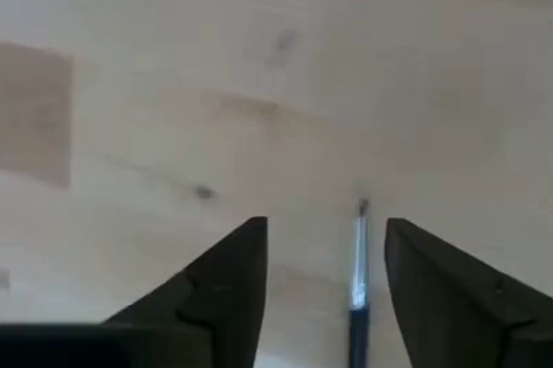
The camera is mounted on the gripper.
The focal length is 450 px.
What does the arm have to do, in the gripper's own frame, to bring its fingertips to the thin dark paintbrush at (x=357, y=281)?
Right by 0.013 m, down by 0.032 m and forward by 0.026 m.
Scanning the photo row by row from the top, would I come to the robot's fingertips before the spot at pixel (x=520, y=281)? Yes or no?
Yes.
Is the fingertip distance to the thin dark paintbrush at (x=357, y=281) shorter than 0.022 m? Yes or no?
No.
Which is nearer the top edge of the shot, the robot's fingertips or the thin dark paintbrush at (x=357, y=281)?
The robot's fingertips.
